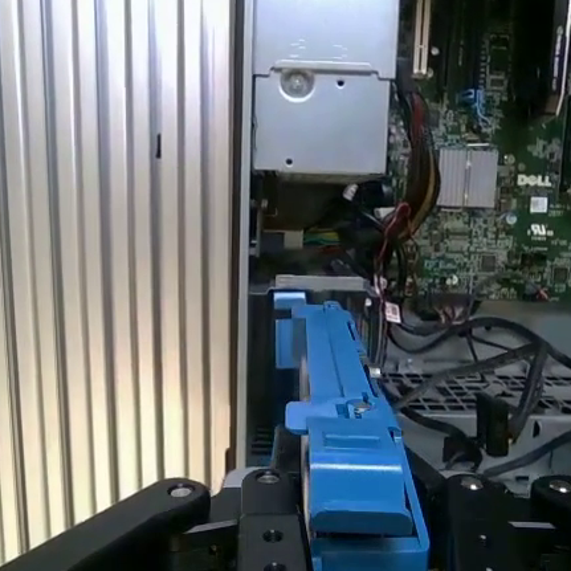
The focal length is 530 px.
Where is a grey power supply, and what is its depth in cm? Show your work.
Position in the image: (319, 93)
Edge pixels: (254, 67), (394, 71)
Size in pixels = sqrt((394 - 254)^2 + (71 - 67)^2) = 140 px
Physical size ≈ 6.6 cm
Distance = focal length * physical size / size in pixels = 530 * 6.6 / 140 = 25.0 cm
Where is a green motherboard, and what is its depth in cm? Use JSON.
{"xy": [534, 158], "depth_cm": 39.9}
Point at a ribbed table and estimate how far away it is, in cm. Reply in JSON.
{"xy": [58, 225], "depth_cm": 41.2}
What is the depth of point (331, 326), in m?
0.22
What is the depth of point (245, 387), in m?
0.26
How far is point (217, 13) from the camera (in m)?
0.39
